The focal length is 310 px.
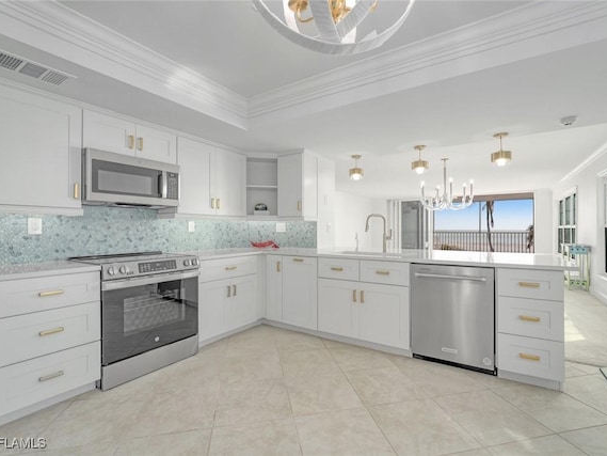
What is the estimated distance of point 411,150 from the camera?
12.6 ft

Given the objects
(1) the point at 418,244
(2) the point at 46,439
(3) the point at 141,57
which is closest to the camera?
(2) the point at 46,439

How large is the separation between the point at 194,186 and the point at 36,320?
175cm

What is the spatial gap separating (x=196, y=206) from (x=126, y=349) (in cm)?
150

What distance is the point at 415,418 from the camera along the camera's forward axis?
1939 mm

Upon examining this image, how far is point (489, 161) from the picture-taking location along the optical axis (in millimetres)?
5347

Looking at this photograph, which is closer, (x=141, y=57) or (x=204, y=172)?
(x=141, y=57)

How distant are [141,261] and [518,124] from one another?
11.6 ft

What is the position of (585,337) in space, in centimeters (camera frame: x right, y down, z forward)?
(305, 119, 330)

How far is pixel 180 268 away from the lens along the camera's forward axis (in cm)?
281

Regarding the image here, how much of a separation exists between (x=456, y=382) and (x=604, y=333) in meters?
2.44

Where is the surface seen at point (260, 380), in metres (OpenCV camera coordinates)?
(-0.33, 1.18, 2.45)

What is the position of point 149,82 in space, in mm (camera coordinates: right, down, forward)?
(-1090, -1034, 2276)

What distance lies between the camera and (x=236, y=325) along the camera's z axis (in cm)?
347

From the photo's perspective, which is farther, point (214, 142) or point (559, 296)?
point (214, 142)

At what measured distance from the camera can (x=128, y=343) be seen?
2463 mm

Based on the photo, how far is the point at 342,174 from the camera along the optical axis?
665cm

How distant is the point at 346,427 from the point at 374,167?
191 inches

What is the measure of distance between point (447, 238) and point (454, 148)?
318 inches

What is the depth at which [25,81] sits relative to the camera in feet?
6.98

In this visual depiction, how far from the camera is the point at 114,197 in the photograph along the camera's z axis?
8.51ft

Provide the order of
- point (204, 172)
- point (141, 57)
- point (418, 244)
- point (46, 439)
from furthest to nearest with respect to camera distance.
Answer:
point (418, 244), point (204, 172), point (141, 57), point (46, 439)

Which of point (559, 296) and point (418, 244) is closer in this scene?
point (559, 296)
